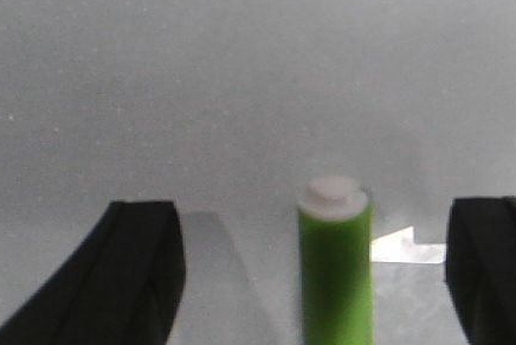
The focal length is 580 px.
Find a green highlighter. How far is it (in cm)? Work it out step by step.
Position in the image: (335, 291)
Edges: (301, 280), (372, 280)
Size in pixels = 372 − 301 = 71 px
Actual size ≈ 1.6 cm
Depth = focal length × actual size ÷ size in pixels = 580 × 1.6 ÷ 71 = 13.1 cm
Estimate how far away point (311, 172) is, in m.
0.128
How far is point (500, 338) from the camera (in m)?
0.084
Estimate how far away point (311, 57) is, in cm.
12.4
